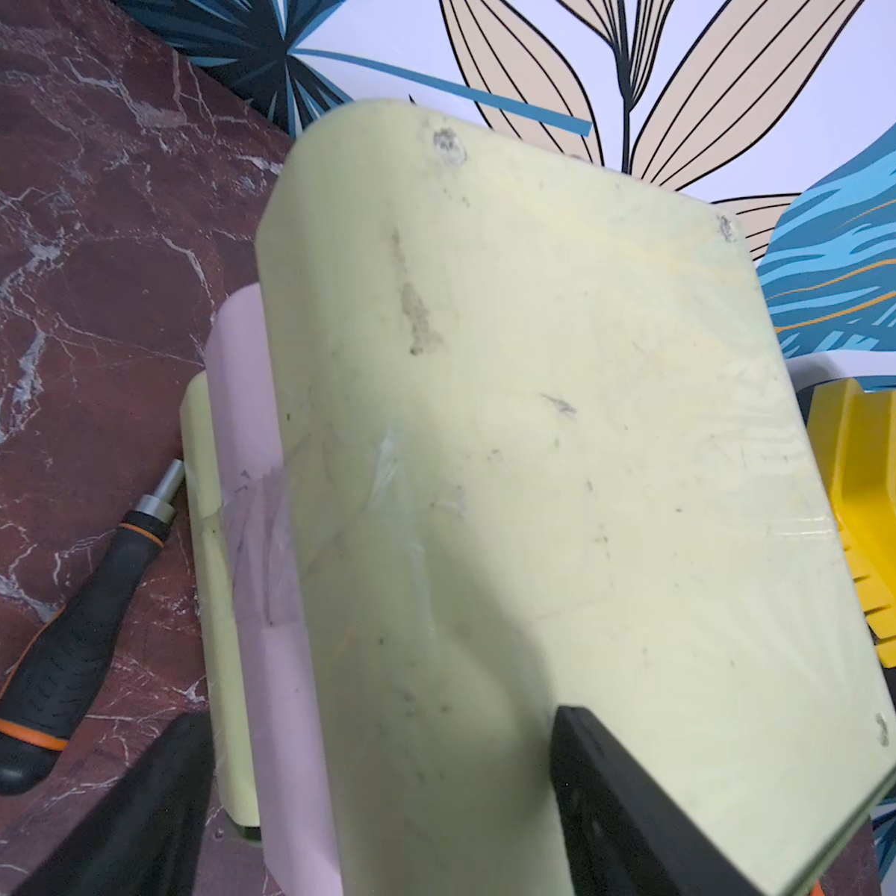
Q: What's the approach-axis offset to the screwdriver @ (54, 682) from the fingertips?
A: About 9 centimetres.
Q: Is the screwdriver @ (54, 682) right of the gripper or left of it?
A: Left.
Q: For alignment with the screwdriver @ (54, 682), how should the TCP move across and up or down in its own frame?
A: Left by 14 centimetres / down by 10 centimetres.
